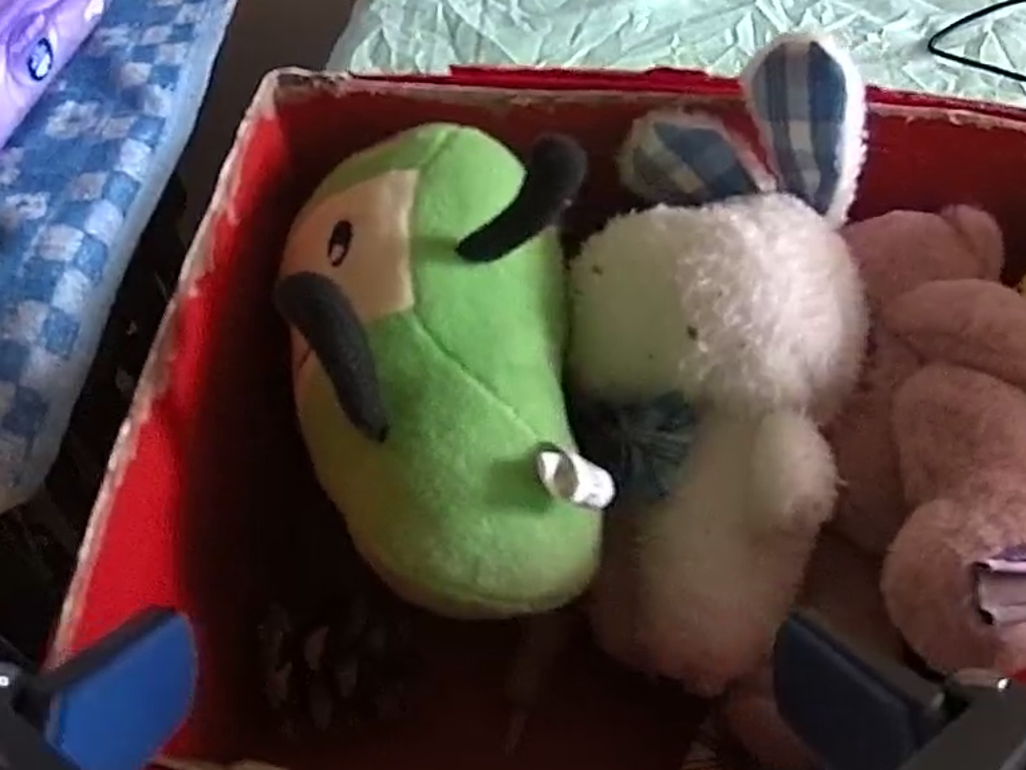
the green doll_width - 6.1 cm.
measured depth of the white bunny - 21.3 cm.
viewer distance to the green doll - 21.6 cm.
